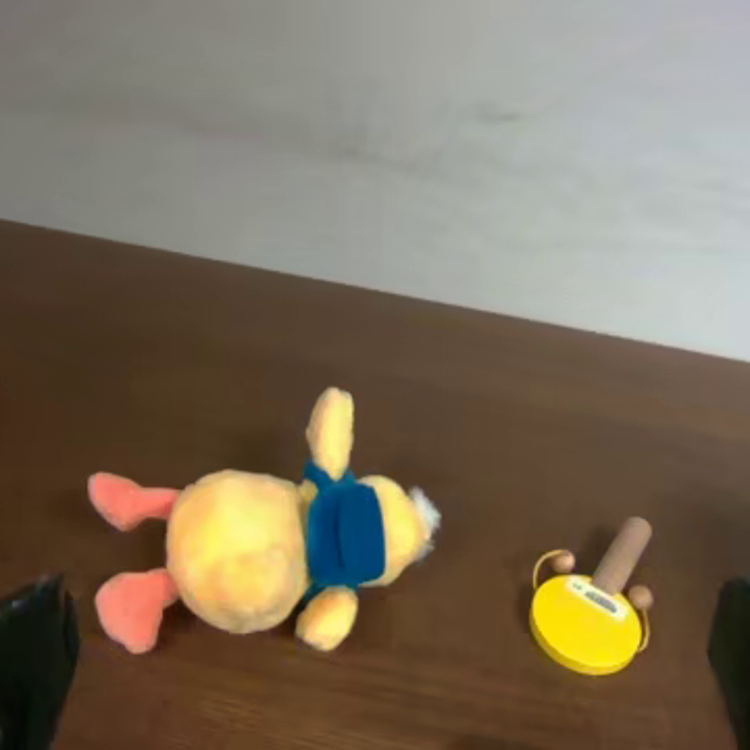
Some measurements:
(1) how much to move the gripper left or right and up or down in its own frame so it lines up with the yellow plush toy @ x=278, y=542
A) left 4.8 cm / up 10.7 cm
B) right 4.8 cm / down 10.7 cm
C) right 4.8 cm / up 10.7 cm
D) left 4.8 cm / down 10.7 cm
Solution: D
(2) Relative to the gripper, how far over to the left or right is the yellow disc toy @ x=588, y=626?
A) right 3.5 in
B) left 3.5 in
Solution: A
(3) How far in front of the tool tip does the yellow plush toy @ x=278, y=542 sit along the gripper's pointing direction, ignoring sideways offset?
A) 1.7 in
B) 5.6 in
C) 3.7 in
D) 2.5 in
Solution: B
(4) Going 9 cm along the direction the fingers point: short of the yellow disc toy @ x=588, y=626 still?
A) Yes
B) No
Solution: A
